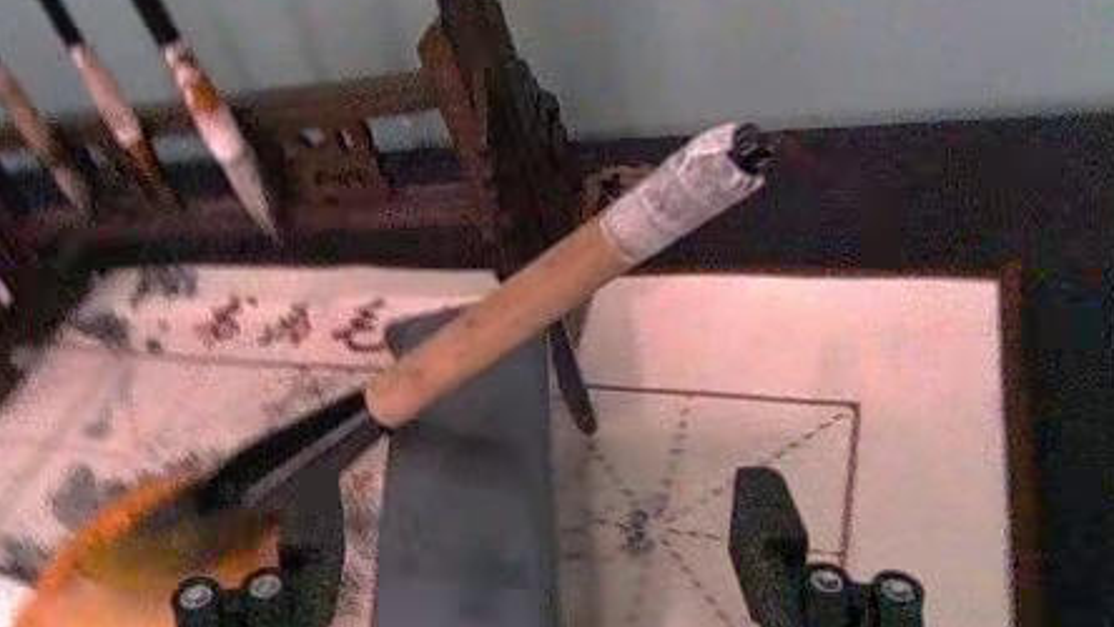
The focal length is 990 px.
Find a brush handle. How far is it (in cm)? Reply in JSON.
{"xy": [708, 176], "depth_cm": 18.8}
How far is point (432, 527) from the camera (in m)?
0.226
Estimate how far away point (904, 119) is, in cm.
39.3
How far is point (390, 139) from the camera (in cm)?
48.2
